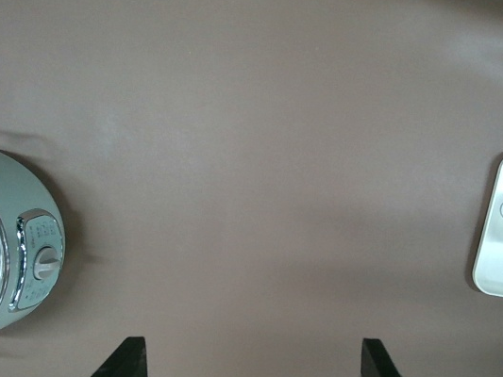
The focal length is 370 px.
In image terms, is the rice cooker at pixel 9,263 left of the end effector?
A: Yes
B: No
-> A
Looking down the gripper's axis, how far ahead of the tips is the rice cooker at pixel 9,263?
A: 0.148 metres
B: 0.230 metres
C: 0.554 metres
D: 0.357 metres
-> B
